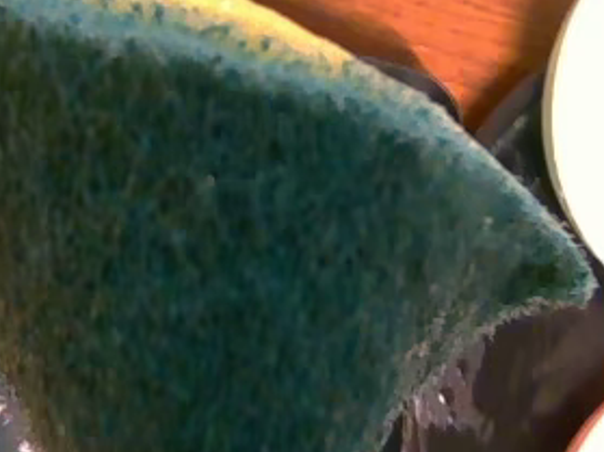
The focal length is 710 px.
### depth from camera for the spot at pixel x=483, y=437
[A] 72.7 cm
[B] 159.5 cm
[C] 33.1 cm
[C] 33.1 cm

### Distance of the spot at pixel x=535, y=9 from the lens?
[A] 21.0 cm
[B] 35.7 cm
[B] 35.7 cm

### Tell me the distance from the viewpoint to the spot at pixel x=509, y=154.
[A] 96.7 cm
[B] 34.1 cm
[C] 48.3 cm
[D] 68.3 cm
[B] 34.1 cm

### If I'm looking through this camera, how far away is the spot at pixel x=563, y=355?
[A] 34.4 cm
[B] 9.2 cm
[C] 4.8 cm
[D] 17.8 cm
[A] 34.4 cm

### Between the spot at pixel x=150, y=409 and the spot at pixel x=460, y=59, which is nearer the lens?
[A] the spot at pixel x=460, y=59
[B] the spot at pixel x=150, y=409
[B] the spot at pixel x=150, y=409

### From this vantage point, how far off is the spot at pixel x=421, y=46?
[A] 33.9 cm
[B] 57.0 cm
[A] 33.9 cm

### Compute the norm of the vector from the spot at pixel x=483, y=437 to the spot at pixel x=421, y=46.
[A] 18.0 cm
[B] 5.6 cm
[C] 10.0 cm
[A] 18.0 cm

